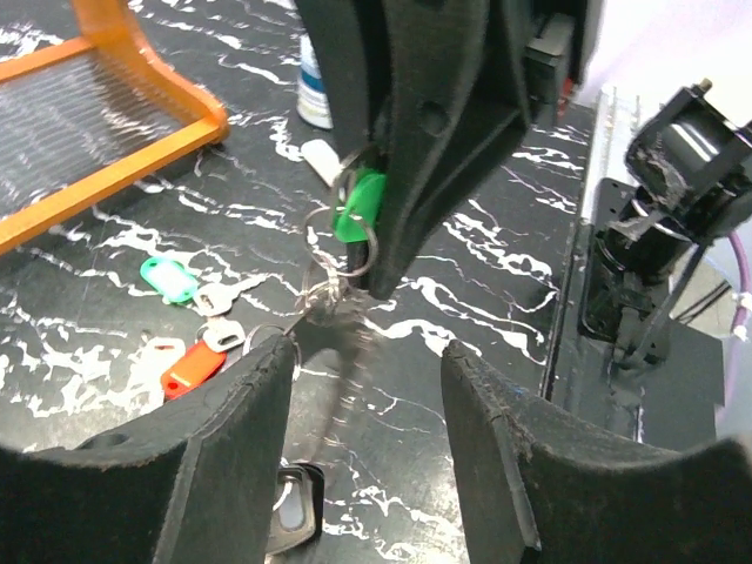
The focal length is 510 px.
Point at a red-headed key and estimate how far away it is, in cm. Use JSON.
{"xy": [200, 363], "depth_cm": 31.6}
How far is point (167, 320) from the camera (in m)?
0.34
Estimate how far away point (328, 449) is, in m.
0.30
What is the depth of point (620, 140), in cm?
56.4
